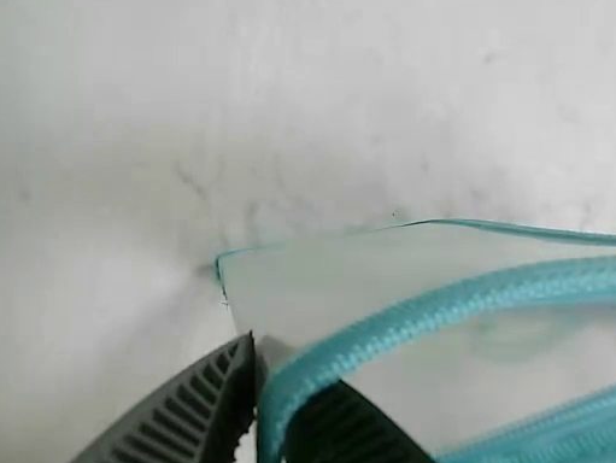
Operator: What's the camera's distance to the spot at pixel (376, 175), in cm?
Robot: Maybe 31 centimeters.
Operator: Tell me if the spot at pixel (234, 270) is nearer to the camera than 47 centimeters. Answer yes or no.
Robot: Yes.
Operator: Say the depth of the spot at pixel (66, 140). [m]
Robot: Around 0.31 meters.
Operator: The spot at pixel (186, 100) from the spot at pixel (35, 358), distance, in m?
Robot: Looks like 0.16 meters.
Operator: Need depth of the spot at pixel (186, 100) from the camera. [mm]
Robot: Somewhere near 315 millimeters.
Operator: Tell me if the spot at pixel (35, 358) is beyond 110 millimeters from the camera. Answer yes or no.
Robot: Yes.
